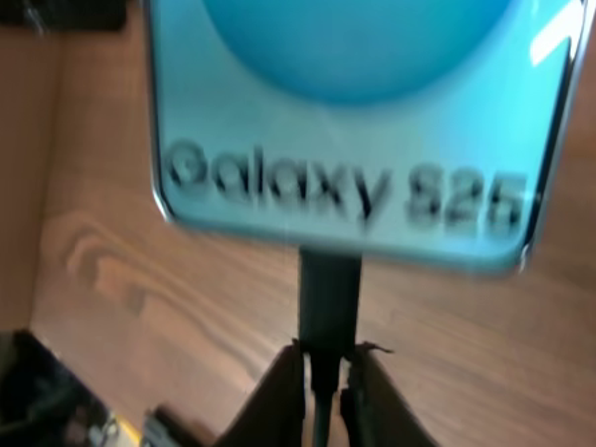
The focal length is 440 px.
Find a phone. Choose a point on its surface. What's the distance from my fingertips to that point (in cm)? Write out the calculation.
Where the fingertips would meet: pixel (326, 364), depth ≈ 9.5 cm
Phone: pixel (363, 84), depth ≈ 6.9 cm
Forward = object depth − fingertip depth = 6.9 − 9.5 = -2.6 cm
Right of the fingertips ≈ 0.6 cm
Down from the fingertips ≈ -5.4 cm
Distance = √(forward² + right² + down²) = √((-2.6)² + 0.6² + (-5.4)²) = 6.0 cm
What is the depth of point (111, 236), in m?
0.588
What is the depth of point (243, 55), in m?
0.071
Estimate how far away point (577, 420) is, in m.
0.255
